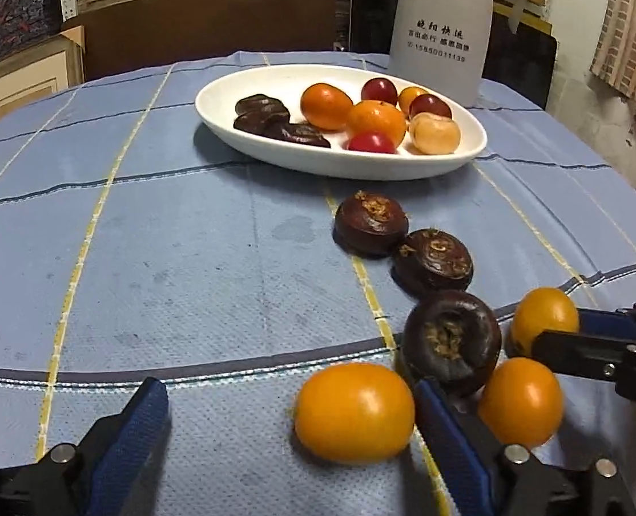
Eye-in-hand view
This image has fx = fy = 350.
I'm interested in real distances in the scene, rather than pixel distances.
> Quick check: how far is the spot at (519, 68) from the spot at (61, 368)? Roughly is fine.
approximately 1746 mm
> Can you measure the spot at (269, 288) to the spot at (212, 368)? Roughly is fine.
approximately 50 mm
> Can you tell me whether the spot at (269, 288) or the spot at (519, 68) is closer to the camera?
the spot at (269, 288)
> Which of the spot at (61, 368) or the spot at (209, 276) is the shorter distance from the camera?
the spot at (61, 368)
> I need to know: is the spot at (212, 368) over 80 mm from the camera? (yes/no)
yes
